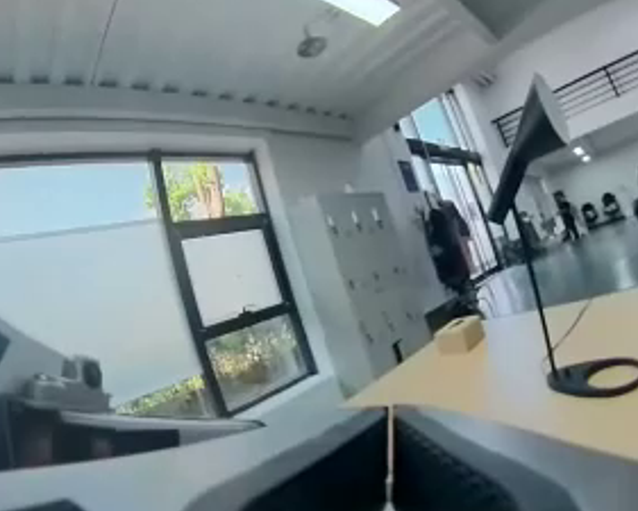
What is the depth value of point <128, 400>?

7.3 ft

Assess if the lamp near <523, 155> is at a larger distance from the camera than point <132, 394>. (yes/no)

No

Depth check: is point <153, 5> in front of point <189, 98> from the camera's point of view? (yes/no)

Yes

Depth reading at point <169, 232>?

8.6 ft

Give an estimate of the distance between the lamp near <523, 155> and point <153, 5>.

6.9 ft

